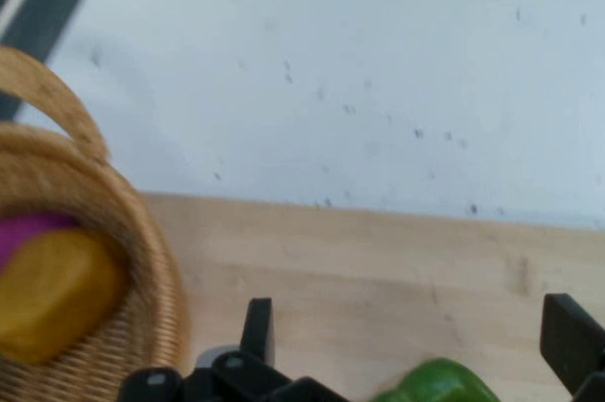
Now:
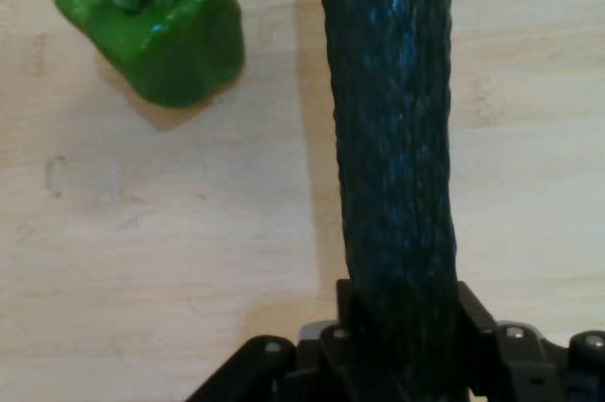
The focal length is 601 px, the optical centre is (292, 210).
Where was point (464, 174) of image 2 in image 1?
out of view
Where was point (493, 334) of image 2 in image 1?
on the gripper
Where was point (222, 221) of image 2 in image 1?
out of view
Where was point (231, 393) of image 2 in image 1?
on the gripper
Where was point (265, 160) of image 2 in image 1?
out of view
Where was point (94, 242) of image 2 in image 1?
out of view
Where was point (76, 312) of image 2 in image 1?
out of view
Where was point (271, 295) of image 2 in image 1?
out of view
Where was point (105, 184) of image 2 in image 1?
out of view
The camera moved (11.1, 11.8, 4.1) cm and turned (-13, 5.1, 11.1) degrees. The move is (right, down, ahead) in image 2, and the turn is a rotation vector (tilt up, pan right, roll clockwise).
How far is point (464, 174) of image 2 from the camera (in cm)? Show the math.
Same point in image 1: out of view, so can't triangulate
Estimated depth ≈ 28.0 cm
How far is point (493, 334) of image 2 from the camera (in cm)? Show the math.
Same point in image 1: it moves with the camera, so can't triangulate
Estimated depth ≈ 13.9 cm
